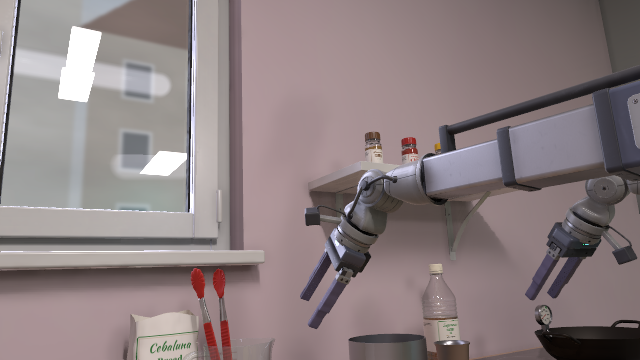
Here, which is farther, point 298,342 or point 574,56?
point 574,56

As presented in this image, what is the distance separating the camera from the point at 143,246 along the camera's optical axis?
107.3cm

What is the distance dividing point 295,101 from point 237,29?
0.806ft

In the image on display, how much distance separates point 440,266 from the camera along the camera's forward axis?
1253mm

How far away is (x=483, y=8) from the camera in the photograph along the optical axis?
1.805m

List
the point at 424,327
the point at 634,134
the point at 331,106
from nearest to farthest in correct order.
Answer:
the point at 634,134, the point at 424,327, the point at 331,106

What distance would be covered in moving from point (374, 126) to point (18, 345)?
100.5 cm

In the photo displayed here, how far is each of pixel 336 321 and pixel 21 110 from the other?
2201 mm

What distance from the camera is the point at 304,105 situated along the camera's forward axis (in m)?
1.281

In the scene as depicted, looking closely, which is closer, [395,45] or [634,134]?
[634,134]

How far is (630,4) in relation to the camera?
2.189m

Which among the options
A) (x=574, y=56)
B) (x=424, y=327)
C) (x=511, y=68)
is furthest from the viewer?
(x=574, y=56)

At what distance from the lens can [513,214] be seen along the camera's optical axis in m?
1.641

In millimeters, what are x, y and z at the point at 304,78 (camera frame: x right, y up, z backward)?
(-43, 281, -1299)

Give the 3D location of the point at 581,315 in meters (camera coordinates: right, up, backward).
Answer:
(0.960, -0.498, -1.722)

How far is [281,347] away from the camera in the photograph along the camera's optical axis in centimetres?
110.3

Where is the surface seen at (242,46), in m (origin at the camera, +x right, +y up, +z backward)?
(-0.201, 0.347, -1.218)

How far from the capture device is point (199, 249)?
1137 mm

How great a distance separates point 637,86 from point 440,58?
1202mm

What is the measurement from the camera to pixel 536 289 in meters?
0.866

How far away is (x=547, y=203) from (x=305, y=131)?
1042 mm

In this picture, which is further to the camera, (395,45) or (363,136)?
(395,45)

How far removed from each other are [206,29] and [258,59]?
162mm
